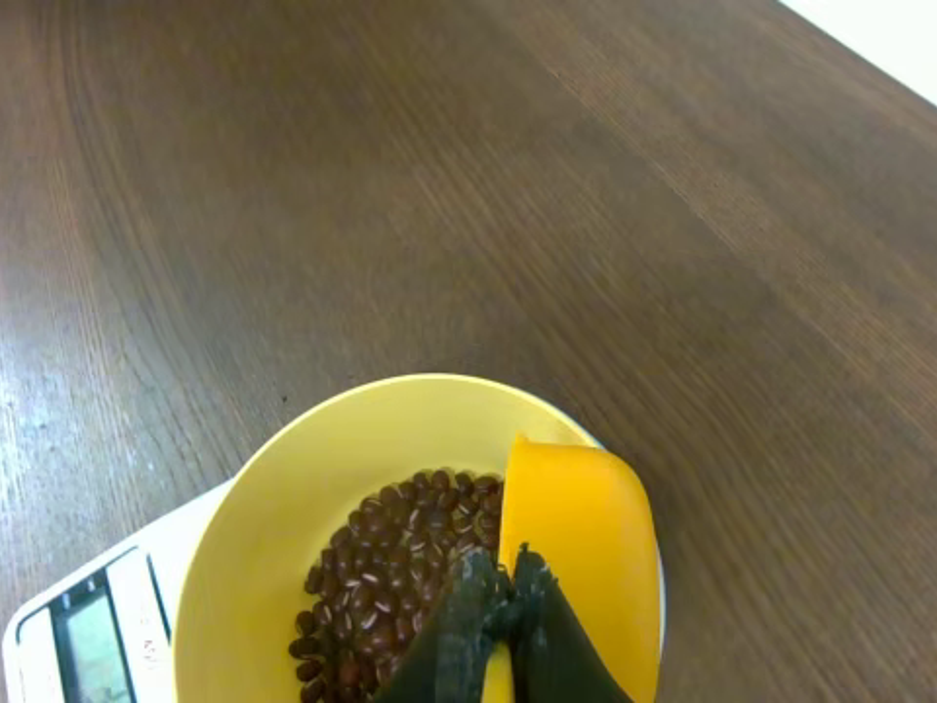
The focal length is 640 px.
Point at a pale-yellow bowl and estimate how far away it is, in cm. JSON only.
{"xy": [430, 420], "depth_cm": 19.5}
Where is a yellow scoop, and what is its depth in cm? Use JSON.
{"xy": [574, 500], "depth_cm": 12.1}
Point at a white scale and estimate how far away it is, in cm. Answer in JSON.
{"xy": [88, 635], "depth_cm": 22.1}
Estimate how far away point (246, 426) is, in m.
0.278
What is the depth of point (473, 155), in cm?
34.9
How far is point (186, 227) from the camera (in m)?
0.344
